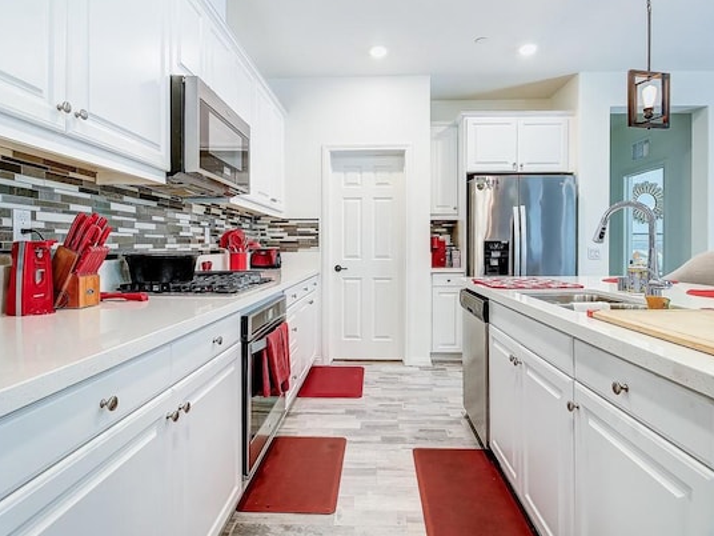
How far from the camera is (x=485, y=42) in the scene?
345 cm

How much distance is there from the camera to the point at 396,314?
4334 millimetres

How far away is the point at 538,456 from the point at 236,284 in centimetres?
139

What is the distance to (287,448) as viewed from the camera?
2.38m

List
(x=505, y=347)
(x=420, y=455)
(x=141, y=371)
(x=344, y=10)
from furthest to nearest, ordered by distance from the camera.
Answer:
(x=344, y=10)
(x=420, y=455)
(x=505, y=347)
(x=141, y=371)

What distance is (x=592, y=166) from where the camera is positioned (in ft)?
13.3

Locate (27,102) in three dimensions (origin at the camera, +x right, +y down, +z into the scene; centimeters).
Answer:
(-80, -40, 106)

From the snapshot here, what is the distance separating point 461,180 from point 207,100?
9.42 ft

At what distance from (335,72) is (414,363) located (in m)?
2.78

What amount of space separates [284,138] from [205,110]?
2.27 meters

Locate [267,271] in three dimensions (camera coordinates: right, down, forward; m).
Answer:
(-0.72, 0.03, 3.53)

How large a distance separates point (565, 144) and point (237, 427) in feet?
12.8

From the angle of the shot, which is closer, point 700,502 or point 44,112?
point 700,502

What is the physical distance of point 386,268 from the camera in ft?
14.2

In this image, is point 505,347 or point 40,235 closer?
point 40,235

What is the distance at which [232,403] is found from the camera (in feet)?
5.36

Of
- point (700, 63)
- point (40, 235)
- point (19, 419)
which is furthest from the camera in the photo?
point (700, 63)

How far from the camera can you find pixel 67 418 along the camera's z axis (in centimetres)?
76

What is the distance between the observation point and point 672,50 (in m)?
3.65

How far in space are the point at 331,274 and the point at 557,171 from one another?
7.72ft

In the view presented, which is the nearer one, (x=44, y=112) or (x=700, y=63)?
(x=44, y=112)

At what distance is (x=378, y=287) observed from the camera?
4335 mm

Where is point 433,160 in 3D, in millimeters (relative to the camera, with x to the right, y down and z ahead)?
(759, -1066, 4385)
